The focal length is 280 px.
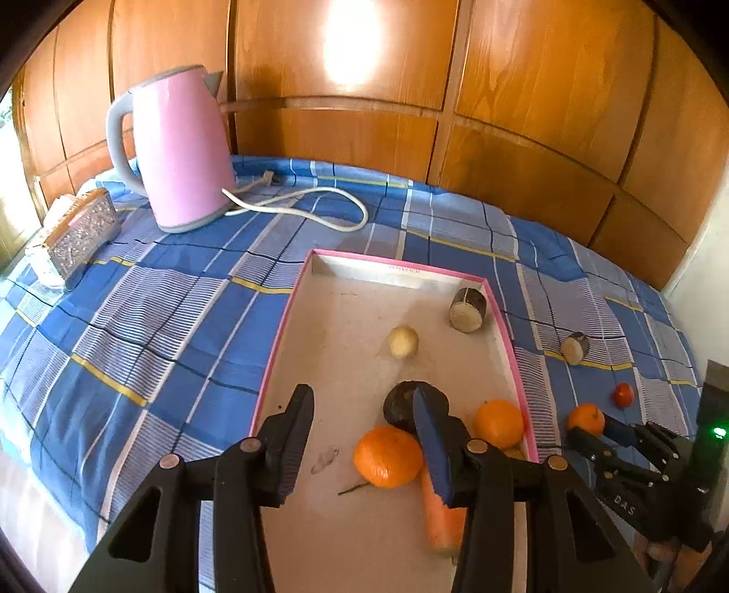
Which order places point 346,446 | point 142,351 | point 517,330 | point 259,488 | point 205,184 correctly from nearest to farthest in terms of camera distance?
point 259,488 < point 346,446 < point 142,351 < point 517,330 < point 205,184

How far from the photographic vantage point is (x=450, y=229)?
372mm

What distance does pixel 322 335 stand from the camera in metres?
0.23

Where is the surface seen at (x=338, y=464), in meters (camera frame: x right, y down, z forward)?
(-0.015, 0.095, 0.164)

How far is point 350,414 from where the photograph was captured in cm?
19.0

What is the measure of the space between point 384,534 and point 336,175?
1.614 feet

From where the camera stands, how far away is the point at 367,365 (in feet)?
0.72

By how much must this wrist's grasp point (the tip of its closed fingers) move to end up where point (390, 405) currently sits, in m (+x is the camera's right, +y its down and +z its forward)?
(0.019, 0.022, 0.044)

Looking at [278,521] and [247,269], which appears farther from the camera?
[247,269]

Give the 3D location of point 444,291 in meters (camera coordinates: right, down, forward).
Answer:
(0.086, -0.027, 0.284)

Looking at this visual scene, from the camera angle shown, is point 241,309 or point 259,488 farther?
point 241,309

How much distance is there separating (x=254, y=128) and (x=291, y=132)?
0.245ft

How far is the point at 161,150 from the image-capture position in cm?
24.1

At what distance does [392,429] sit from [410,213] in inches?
12.48

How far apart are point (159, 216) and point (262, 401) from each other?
0.34 meters

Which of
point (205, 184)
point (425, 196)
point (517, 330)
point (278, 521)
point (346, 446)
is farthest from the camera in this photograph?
point (425, 196)

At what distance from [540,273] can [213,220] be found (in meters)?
0.48

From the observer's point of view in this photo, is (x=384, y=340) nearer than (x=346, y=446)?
No

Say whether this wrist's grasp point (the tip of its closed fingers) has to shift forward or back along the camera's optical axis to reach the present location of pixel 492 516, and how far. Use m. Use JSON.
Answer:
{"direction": "back", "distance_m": 0.083}

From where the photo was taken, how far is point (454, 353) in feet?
0.78

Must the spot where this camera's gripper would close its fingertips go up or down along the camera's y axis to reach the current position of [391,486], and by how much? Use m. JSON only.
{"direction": "down", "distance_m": 0.063}

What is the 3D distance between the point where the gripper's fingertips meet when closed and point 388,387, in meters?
0.08

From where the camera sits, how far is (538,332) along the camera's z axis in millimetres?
273

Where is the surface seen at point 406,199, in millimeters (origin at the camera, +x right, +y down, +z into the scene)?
(72, -193, 425)

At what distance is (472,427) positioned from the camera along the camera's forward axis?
19.1cm

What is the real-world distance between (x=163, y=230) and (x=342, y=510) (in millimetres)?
420

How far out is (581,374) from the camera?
9.33 inches
